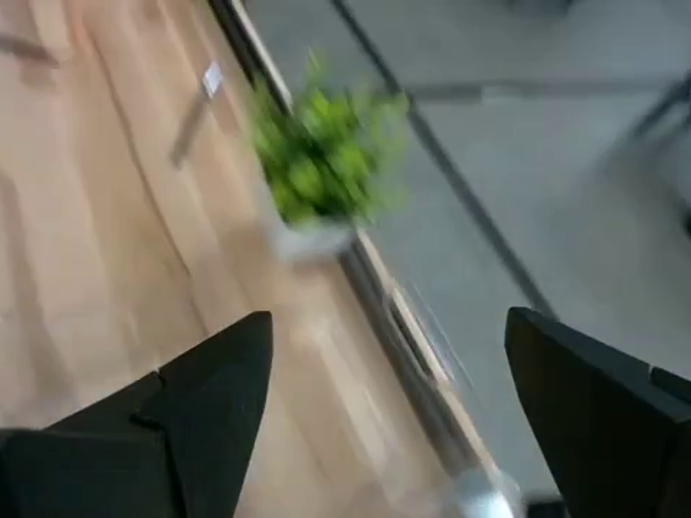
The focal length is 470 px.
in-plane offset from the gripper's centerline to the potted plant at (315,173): Left by 4 centimetres and up by 0 centimetres.
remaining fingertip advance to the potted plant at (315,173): 19 centimetres.
